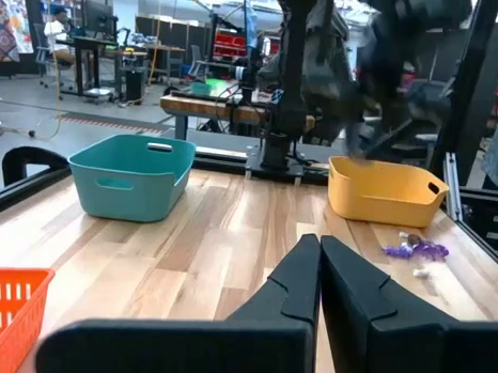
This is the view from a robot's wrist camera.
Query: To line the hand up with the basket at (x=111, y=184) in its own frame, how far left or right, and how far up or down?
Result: It's 25.5 cm left and 9.4 cm down.
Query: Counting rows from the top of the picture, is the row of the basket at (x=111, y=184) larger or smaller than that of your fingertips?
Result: The row number is smaller for the basket at (x=111, y=184).
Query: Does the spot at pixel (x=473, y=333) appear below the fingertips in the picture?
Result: Yes.
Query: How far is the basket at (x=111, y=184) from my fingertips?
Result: 44.2 cm away.
